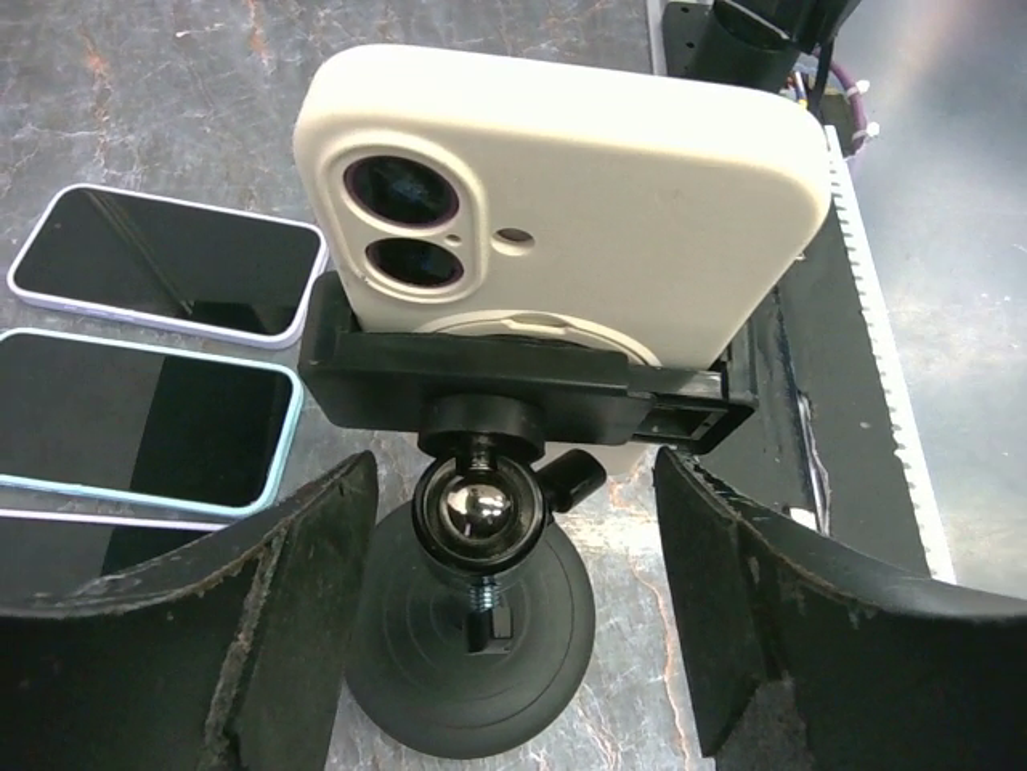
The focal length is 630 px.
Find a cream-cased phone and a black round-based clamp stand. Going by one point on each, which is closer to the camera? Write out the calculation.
Cream-cased phone: at (493, 193), depth ≈ 8.6 cm
Black round-based clamp stand: at (443, 699), depth ≈ 25.4 cm
Comparison: 8.6 < 25.4
Closer to the camera: cream-cased phone
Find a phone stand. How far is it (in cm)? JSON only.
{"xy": [461, 667], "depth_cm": 26.0}
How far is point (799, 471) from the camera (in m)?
0.322
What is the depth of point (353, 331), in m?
0.121
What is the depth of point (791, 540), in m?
0.091
